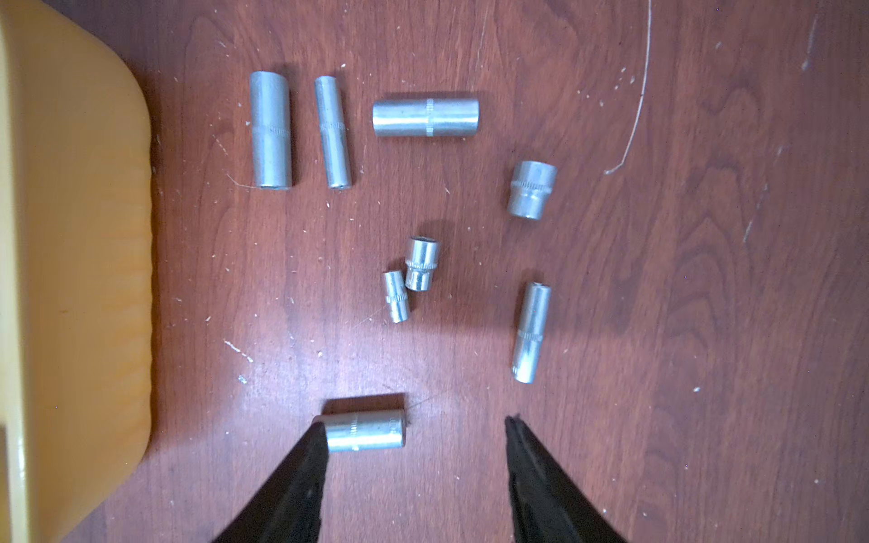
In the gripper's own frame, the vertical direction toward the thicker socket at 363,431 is down.
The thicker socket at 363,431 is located 6.7cm from the end effector's fingertips.
